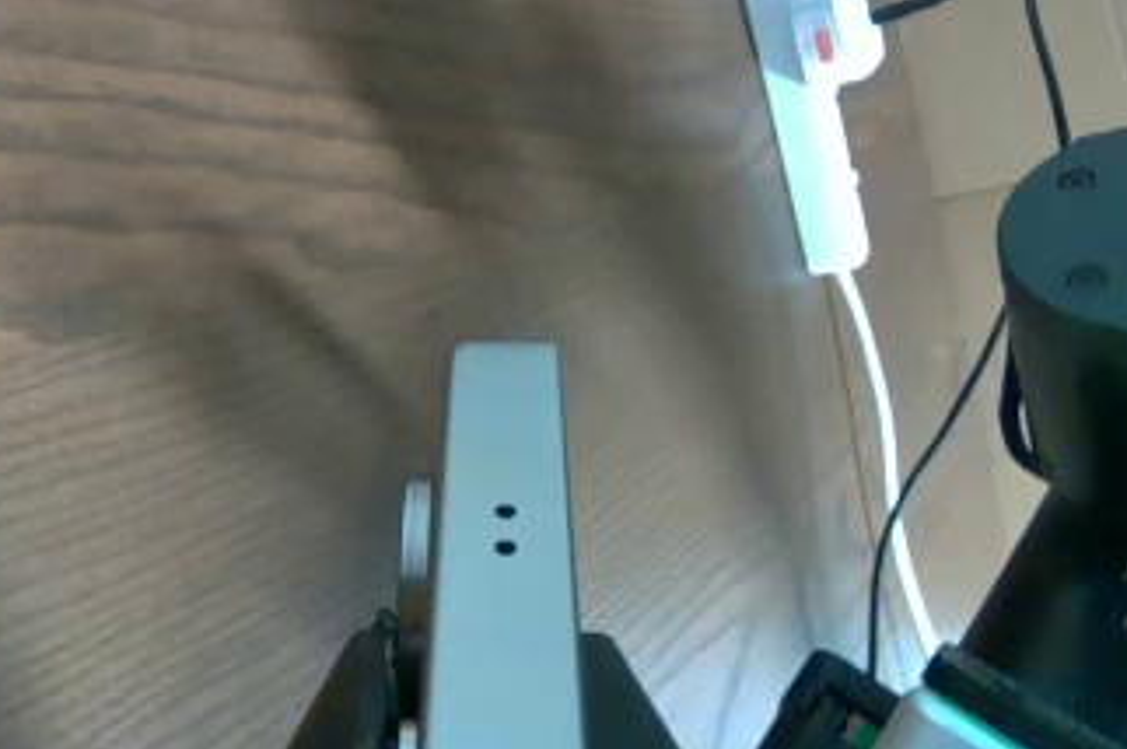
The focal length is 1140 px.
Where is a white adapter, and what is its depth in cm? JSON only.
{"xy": [817, 43], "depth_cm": 60.9}
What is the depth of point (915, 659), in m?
0.698
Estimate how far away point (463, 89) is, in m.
0.362
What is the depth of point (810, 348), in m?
0.630
